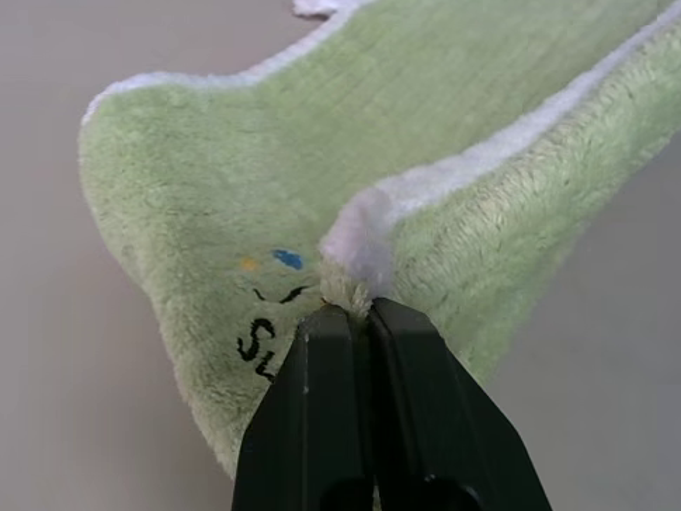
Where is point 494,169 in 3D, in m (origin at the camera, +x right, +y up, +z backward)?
(0.030, 0.017, -0.112)

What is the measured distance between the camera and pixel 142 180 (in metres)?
0.121

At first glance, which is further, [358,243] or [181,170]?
[181,170]

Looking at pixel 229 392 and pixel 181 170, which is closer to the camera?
pixel 229 392

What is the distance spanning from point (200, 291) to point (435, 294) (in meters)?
0.046

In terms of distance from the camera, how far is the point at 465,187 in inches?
4.31

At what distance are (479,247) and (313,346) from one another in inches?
1.82

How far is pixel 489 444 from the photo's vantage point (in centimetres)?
6.4

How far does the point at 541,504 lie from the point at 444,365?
0.062 feet

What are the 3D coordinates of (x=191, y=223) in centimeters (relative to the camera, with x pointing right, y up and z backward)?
(-3.3, 0.7, -12.2)

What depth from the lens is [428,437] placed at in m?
0.063

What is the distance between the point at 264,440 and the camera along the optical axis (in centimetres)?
6.4

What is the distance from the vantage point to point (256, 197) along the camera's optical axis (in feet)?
0.467

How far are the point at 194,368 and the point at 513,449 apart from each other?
0.191 feet

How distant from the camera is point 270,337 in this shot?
10.4cm

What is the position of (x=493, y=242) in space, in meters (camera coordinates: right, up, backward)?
(0.029, 0.002, -0.108)

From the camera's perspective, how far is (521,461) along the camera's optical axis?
64 millimetres

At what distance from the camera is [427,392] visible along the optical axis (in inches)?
2.66

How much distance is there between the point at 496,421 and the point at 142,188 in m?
0.090

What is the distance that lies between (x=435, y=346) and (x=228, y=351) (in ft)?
0.145
